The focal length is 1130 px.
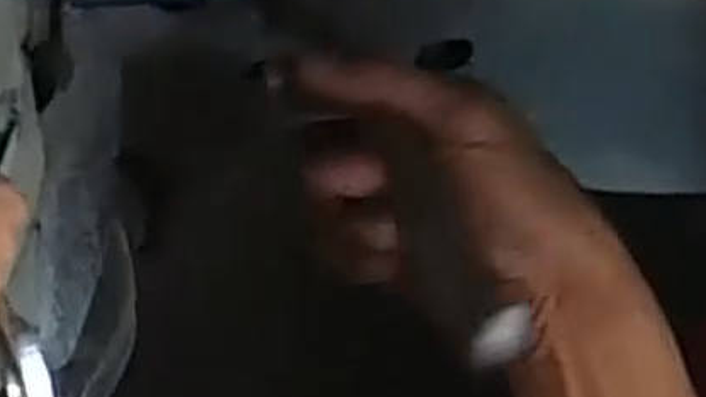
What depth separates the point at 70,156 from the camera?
499mm

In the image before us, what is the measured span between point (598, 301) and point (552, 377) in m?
0.031

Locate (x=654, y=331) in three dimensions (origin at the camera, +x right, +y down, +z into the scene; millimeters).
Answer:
(101, 45, 393)

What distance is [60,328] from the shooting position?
48.0 centimetres

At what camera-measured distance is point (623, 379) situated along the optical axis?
0.389 meters

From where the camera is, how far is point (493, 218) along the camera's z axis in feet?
1.308

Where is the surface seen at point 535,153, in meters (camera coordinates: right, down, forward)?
(0.063, -0.016, 0.404)

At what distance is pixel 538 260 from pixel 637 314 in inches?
1.46

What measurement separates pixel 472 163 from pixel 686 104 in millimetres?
374

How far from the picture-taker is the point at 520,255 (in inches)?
15.65

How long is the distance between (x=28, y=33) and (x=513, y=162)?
19.8 cm

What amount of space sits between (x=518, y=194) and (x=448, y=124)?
3.4cm

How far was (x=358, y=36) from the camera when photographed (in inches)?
23.13

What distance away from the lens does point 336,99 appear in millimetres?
402

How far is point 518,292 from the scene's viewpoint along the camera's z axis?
1.312 feet

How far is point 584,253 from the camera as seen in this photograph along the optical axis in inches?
15.59

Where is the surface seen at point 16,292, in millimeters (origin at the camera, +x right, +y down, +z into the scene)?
(-141, 40, 464)
